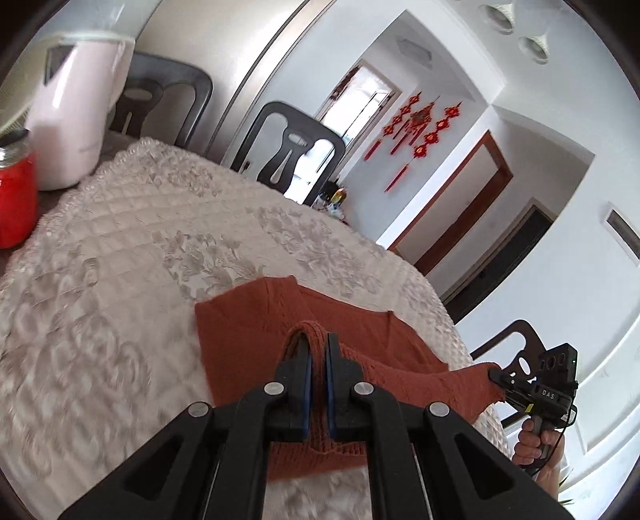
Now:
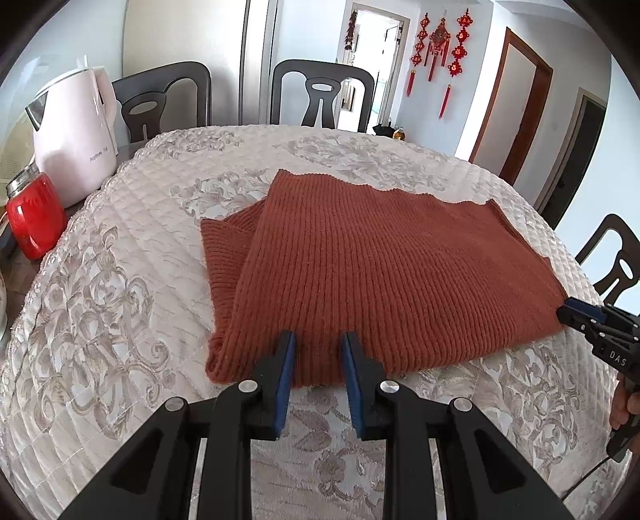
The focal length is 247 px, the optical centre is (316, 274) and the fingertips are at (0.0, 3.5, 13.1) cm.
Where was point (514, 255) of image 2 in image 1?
[420, 367]
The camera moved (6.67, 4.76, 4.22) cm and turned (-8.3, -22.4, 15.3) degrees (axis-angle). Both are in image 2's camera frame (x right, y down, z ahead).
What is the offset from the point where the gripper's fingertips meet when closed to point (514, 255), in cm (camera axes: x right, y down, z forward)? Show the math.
Match in image 1: (420, 367)
Lens distortion: too large to triangulate
Depth by eye ≈ 19.2 cm
Right of the camera ≈ 20.3 cm
Down from the camera ≈ -2.0 cm
Offset = (right, down, depth) - fingertips = (20.3, -2.0, 19.2) - (0.0, 3.5, 13.1) = (20.3, -5.5, 6.1) cm
Between the fingers? no
